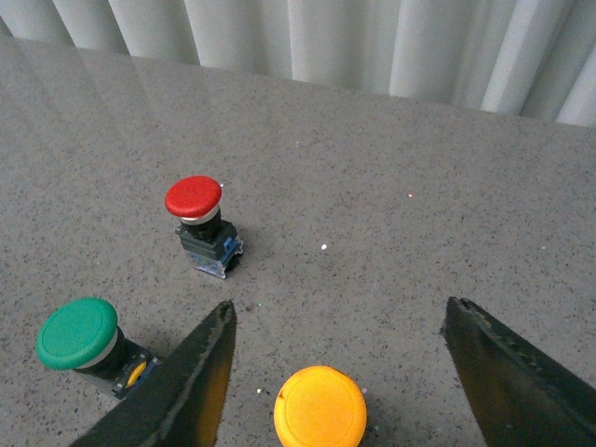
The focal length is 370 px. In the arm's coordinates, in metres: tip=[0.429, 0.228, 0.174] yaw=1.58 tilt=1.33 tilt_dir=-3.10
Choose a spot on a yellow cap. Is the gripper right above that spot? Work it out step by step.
Yellow cap: at (321, 408)
Going straight down, the gripper lands at: (332, 408)
Offset right in the image ≈ -0.004 m
Offset up in the image ≈ 0.000 m
Image right, in the arm's axes = (cos(yaw), sin(yaw)) = (cos(1.58), sin(1.58)) = (-0.009, 1.000)
Image up, in the arm's axes = (-sin(yaw), cos(yaw)) = (-1.000, -0.009)
Move = offset right · image right + offset up · image up = -0.004 · (-0.009, 1.000) + 0.000 · (-1.000, -0.009) = (0.000, -0.004) m
Target = tip + move = (0.429, 0.228) + (0.000, -0.004) = (0.429, 0.224) m
Length of the move = √(0.000² + (-0.004)²) = 0.004 m
Lined up (within 0.02 m)? 0.004 < 0.02, so yes
